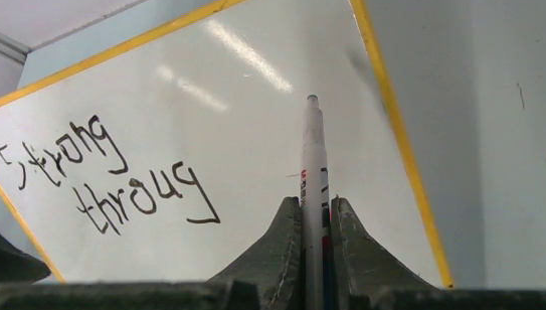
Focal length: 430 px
1. At what distance from the camera does pixel <318, 75> appear?
A) 22cm
B) 15cm
C) 10cm
D) 33cm
A
2. Is the distance from the camera to pixel <145, 113> smaller than the distance from the camera to pixel <45, 139>?
A) No
B) Yes
B
3. Distance between pixel <145, 113> and pixel <318, 75> please
A) 12cm
B) 20cm
C) 7cm
A
4. Depth check: which is nearer the camera, pixel <1, 138> or pixel <253, 174>?
A) pixel <253, 174>
B) pixel <1, 138>
A
5. What's the camera's distance to pixel <111, 130>?
A) 30cm
B) 65cm
A
6. Tell me how far into the scene pixel <503, 109> sits, measured from the camera.
A) 34cm
B) 67cm
A
